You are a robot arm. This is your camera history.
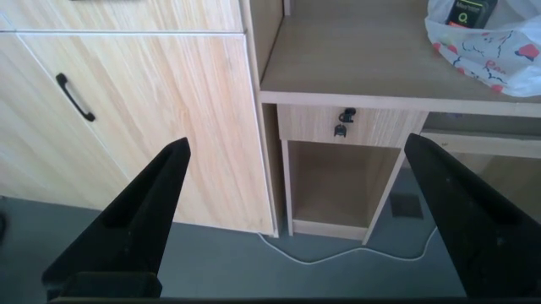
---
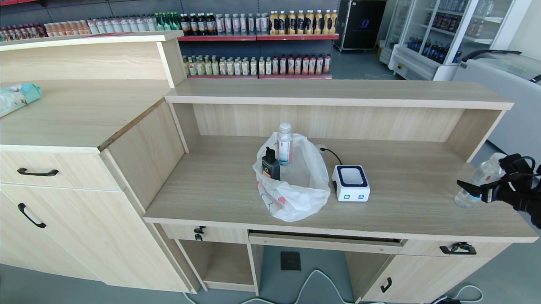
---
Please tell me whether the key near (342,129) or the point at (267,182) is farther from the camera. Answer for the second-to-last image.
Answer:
That's the point at (267,182).
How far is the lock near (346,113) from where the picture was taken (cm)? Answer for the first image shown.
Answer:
It's roughly 51.1 cm from the lens.
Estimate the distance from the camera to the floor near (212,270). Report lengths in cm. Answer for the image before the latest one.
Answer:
I'd say 93.5 cm.
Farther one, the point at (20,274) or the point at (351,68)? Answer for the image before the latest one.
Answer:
It's the point at (20,274).
